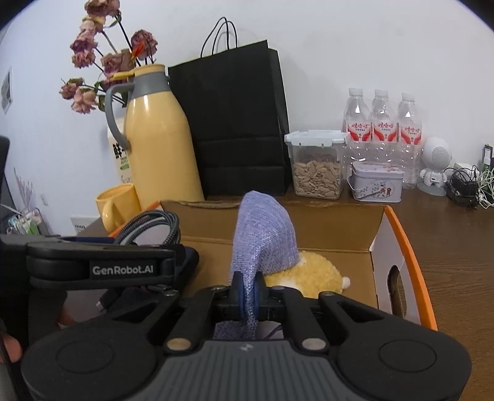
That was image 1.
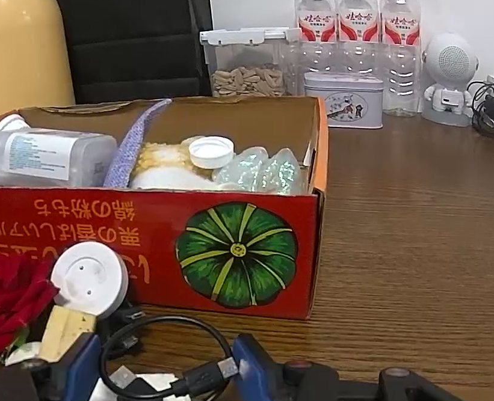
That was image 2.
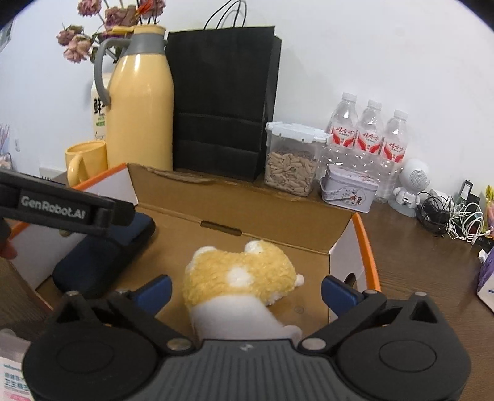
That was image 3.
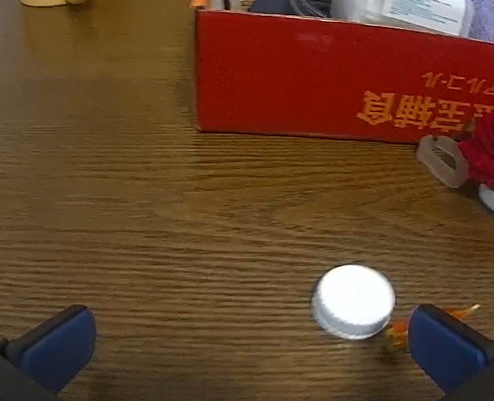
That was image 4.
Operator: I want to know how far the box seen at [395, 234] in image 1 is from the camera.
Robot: 19.5 cm
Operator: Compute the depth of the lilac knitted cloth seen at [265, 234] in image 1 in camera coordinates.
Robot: 15.2 cm
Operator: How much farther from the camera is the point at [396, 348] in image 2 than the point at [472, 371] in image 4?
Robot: 10.7 cm
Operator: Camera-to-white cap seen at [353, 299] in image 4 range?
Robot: 17.4 cm
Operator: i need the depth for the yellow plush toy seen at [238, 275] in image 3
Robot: 16.4 cm
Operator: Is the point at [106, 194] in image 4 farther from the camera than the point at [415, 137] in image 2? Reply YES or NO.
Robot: NO
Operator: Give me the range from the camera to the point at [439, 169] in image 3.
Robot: 42.9 cm
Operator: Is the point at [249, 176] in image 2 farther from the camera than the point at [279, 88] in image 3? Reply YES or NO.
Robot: NO
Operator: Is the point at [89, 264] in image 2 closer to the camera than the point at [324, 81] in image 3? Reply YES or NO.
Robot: YES
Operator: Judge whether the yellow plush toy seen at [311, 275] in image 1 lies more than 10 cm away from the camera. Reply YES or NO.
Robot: YES
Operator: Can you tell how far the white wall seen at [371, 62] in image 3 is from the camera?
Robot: 36.8 cm
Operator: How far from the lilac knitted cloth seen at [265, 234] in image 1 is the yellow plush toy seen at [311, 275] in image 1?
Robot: 6.2 cm
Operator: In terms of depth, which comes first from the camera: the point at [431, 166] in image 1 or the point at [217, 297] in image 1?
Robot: the point at [217, 297] in image 1
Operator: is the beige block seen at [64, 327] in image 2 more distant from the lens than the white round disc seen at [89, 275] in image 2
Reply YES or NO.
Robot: NO
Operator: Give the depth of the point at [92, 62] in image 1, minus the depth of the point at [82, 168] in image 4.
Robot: 15.0 cm
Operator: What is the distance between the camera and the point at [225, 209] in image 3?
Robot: 29.5 cm
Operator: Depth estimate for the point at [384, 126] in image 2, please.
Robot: 58.5 cm
